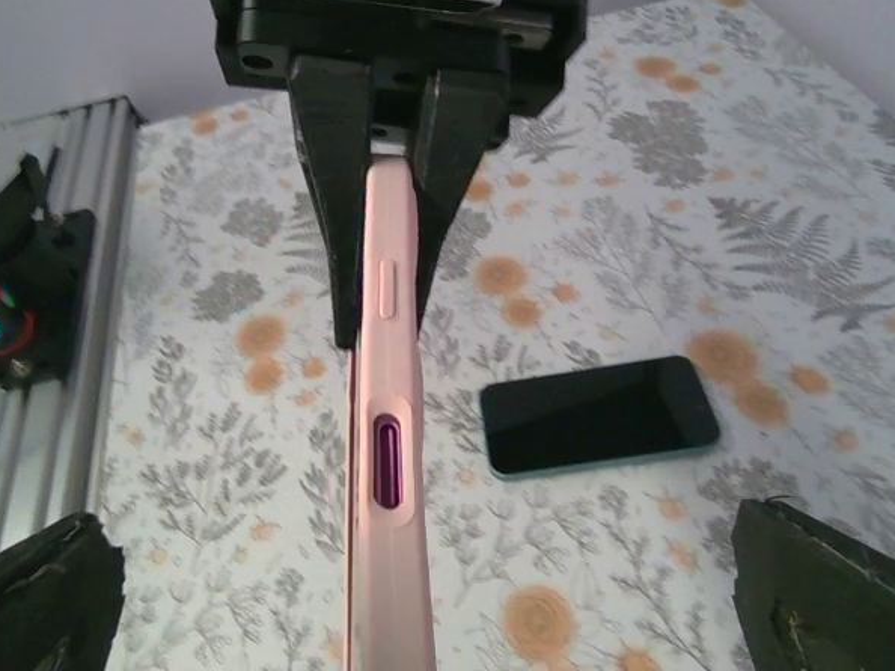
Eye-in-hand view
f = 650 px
Are the robot's fingers to the right of the black phone? (yes/no)
Answer:
no
The black phone doesn't move. Which way, right or left, does the pink case seen at (x=387, y=576) need to travel in the image to reach it?
Answer:
right
For the gripper to reach the pink case seen at (x=387, y=576), is the correct image-space direction down or up?
Answer:
down
Okay, so there's the pink case seen at (x=387, y=576). Is the black phone closer to the camera than that, or farther?
Answer:
farther
